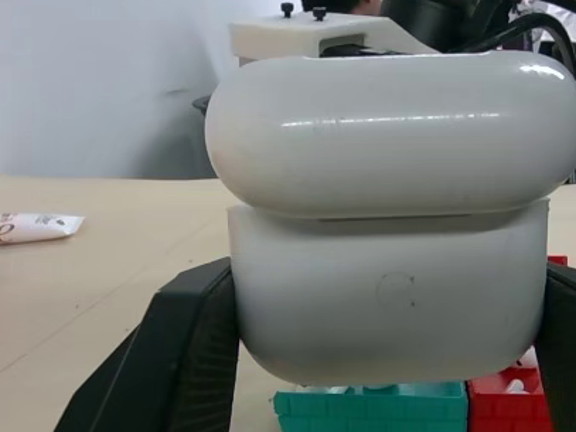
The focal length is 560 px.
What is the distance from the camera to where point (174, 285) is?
0.085m

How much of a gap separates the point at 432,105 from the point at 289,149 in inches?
0.81

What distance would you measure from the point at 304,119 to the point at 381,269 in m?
0.024

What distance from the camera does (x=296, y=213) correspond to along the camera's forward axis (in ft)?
0.264

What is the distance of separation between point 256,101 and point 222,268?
0.095 feet

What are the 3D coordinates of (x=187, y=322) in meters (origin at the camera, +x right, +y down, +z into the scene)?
(-0.013, 0.014, 0.074)

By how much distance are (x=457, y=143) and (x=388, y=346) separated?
0.032 meters

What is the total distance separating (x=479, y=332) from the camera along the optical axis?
0.266ft

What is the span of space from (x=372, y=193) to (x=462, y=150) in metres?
0.013

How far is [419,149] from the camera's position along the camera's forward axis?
0.074 meters

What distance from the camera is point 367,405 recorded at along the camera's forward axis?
20.9 centimetres

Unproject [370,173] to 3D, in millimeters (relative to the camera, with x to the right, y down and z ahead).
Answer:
(11, -6, 75)

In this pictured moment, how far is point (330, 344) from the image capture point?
3.32 inches

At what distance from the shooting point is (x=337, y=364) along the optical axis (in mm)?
86

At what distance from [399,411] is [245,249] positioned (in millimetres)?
147

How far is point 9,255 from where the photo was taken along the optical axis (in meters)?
0.523

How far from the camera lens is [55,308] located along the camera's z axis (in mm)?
416

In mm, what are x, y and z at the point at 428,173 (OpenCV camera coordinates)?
(19, -6, 74)
